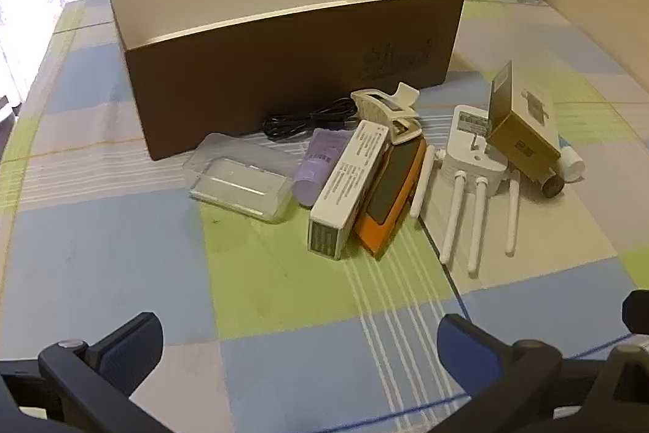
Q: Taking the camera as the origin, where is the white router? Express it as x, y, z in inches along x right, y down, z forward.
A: 5.9, -1.6, 14.7
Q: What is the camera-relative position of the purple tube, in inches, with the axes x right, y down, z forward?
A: 0.7, -1.6, 15.0
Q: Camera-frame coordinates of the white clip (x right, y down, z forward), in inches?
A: 3.0, -3.6, 16.2
